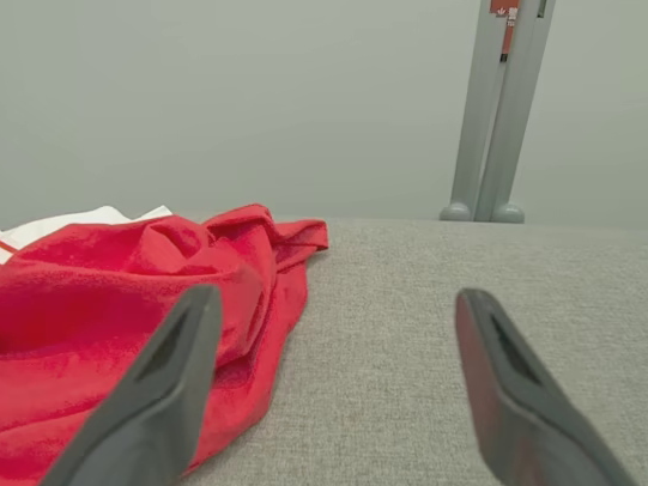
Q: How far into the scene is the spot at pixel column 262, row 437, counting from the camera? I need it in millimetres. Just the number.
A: 236
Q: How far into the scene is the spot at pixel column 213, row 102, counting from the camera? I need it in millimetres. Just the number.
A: 686
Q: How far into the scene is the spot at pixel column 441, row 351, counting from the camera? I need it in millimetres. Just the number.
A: 285
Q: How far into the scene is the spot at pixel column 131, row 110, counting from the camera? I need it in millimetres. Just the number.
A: 689
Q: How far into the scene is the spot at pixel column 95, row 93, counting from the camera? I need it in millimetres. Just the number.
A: 680
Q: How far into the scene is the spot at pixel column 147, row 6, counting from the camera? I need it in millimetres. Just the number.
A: 636
